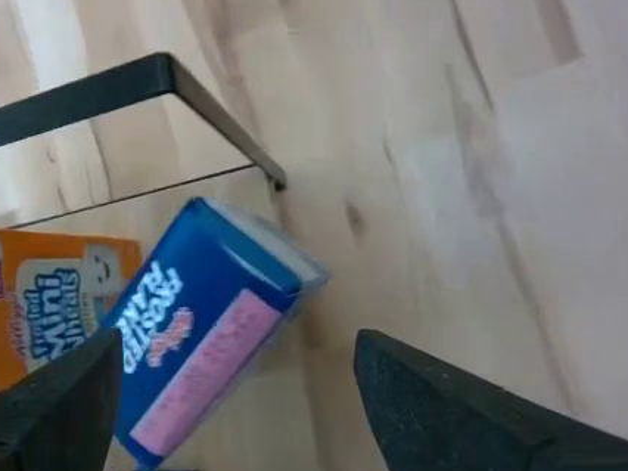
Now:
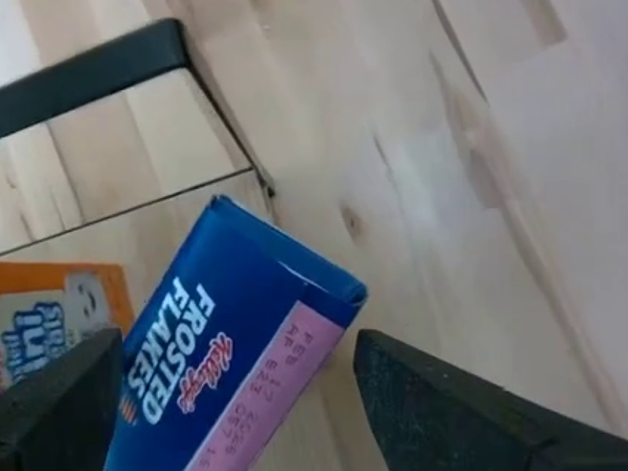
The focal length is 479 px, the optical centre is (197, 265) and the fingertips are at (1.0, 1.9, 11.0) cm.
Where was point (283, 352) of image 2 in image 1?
[230, 328]
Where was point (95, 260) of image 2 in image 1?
[113, 235]
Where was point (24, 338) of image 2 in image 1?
[43, 297]
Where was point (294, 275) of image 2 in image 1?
[244, 268]
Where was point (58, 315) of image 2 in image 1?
[74, 280]
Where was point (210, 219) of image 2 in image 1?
[185, 217]
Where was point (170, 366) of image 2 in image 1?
[143, 330]
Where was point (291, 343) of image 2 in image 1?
[236, 321]
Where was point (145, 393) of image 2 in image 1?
[125, 349]
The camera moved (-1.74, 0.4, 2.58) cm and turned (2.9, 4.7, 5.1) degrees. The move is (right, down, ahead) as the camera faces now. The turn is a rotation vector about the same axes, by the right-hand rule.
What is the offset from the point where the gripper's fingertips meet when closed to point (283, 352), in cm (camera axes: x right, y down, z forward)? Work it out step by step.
In image 1: (230, 328)
Lens distortion: small
With the camera's turn undone = (230, 328) rotated by (-2.9, -4.7, -5.1) degrees = (197, 351)
Shift in x = 197 - 283 = -86 px
Pixels from centre = 197 - 197 = 0 px
Depth = (focal length * move right - pixels from centre * move ahead) / shift = (479 * (-1.74) - 0 * 2.58) / (-86) = (-833.46 - 0) / (-86) = -833.46 / (-86) = 9.7 cm
Right of the camera = (x - centre x) * depth / focal length = (283 - 197) * 9.7 / 479 = 1.7 cm
Down from the camera = (y - centre y) * depth / focal length = (352 - 265) * 9.7 / 479 = 1.8 cm
From the fingertips = (right, down, depth) - fingertips = (1.7, 1.8, 9.7) - (1.0, 1.9, 11.0) = (0.7, -0.1, -1.3) cm
Would closing now pinch that exact spot? yes
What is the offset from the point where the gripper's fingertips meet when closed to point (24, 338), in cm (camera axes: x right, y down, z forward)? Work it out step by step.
In image 1: (43, 297)
Lens distortion: small
With the camera's turn undone = (43, 297) rotated by (-2.9, -4.7, -5.1) degrees = (2, 339)
Shift in x = 2 - 24 = -22 px
Pixels from centre = 2 - 197 = -195 px
Depth = (focal length * move right - pixels from centre * move ahead) / shift = (479 * (-1.74) - (-195) * 2.58) / (-22) = (-833.46 - (-503.1)) / (-22) = -330.36 / (-22) = 15.0 cm
Right of the camera = (x - centre x) * depth / focal length = (24 - 197) * 15.0 / 479 = -5.4 cm
Down from the camera = (y - centre y) * depth / focal length = (338 - 265) * 15.0 / 479 = 2.3 cm
From the fingertips = (right, down, depth) - fingertips = (-5.4, 2.3, 15.0) - (1.0, 1.9, 11.0) = (-6.4, 0.4, 4.0) cm
Would closing now pinch that exact spot? no
